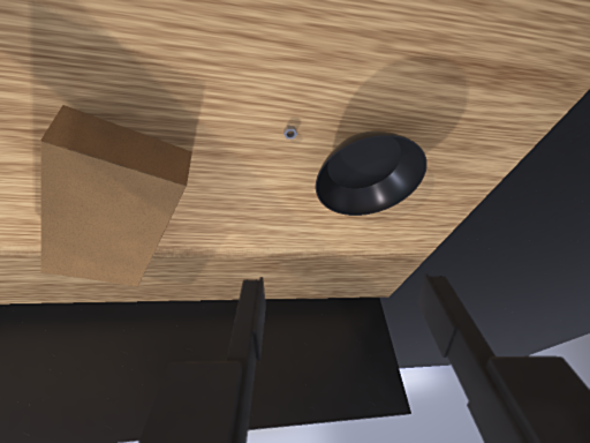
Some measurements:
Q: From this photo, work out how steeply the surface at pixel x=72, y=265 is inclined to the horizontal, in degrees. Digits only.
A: 0
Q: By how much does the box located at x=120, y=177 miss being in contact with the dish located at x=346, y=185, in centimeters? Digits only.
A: 14
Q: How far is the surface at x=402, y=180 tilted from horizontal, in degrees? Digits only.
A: 58
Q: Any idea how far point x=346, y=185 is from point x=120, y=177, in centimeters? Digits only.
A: 26
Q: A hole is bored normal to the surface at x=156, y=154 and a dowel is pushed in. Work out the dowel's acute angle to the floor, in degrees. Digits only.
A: 0
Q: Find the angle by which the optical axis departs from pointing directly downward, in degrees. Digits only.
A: 53
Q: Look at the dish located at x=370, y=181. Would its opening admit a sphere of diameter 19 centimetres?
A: no
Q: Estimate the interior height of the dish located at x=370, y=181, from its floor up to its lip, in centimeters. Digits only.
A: 3
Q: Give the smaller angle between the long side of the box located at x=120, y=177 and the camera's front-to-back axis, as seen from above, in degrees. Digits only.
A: 36
